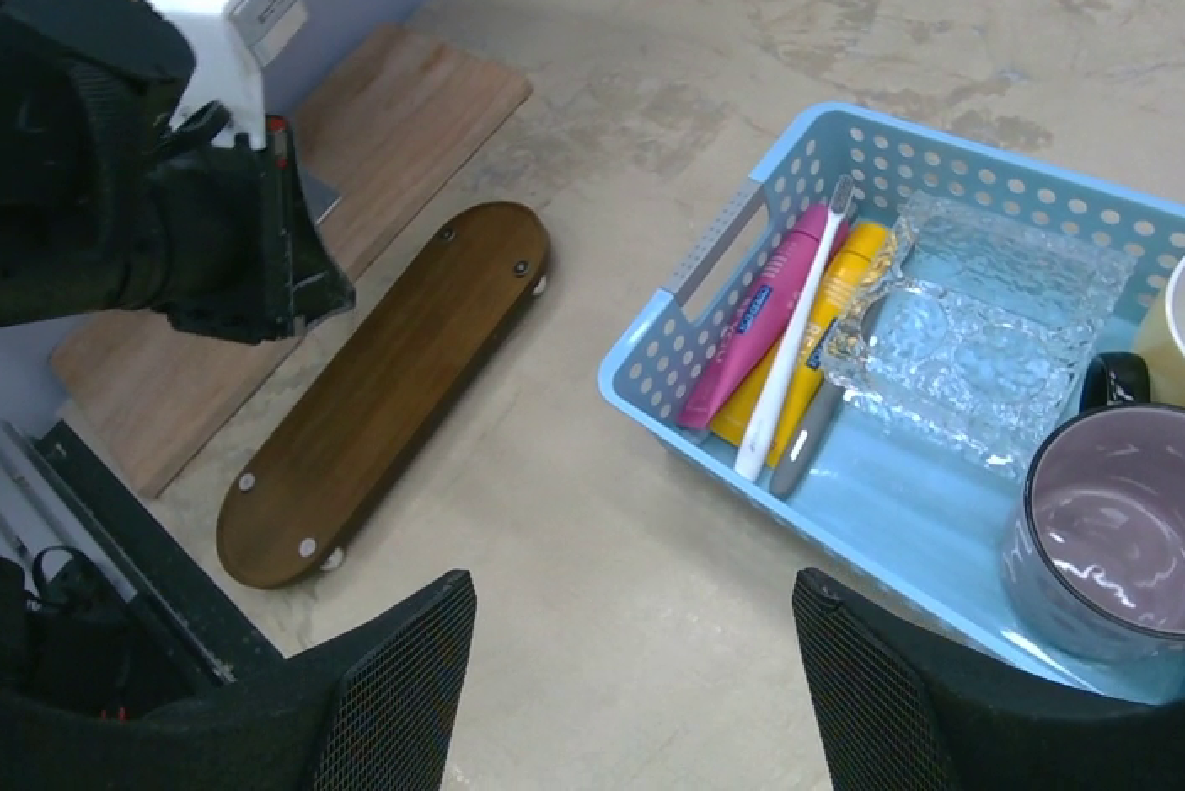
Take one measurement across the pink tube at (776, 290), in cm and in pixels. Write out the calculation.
Actual size ~ 14.6 cm
Edges: (692, 428), (826, 211)
Apparent size = sqrt((826 - 692)**2 + (428 - 211)**2) = 255 px
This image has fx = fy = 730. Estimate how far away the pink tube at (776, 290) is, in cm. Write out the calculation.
Depth = focal length * actual size / apparent size = 730 * 14.6 / 255 = 41.8 cm
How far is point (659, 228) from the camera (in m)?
0.509
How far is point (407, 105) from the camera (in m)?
0.641
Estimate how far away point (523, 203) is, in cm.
56.2
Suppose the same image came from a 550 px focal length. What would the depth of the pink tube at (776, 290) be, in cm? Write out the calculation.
Depth = focal length * actual size / apparent size = 550 * 14.6 / 255 = 31.5 cm
